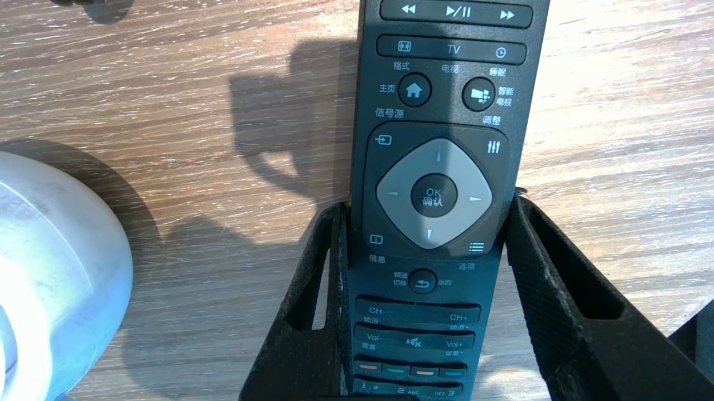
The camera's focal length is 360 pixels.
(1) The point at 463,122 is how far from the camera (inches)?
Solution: The depth is 4 in.
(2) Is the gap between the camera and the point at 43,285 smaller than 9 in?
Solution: yes
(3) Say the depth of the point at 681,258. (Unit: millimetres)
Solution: Maybe 129 mm.
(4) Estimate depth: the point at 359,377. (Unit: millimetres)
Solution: It's about 123 mm away.
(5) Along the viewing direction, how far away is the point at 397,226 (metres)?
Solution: It's roughly 0.10 m from the lens.
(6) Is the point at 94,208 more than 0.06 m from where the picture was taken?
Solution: yes
